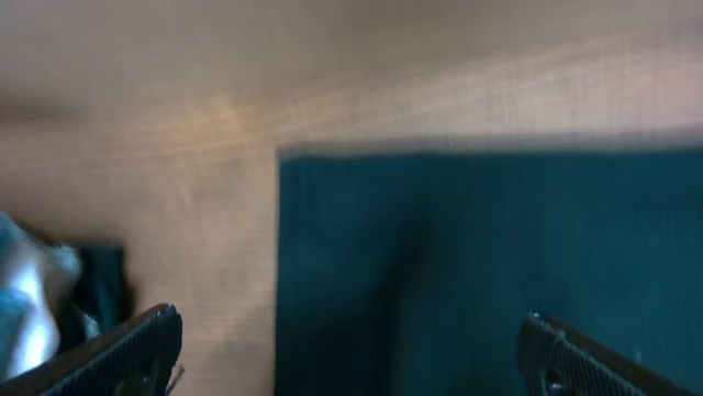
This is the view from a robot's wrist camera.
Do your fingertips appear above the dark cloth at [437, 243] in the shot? No.
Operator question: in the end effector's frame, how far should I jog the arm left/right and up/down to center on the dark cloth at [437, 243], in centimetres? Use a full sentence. To line the gripper up with the dark cloth at [437, 243] in its own frame, it should move 4.7 centimetres right and 3.6 centimetres down.
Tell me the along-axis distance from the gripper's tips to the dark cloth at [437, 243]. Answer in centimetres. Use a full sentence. The approach-axis offset between the TCP and the dark cloth at [437, 243] is 9.4 centimetres.
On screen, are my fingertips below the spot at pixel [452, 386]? No.
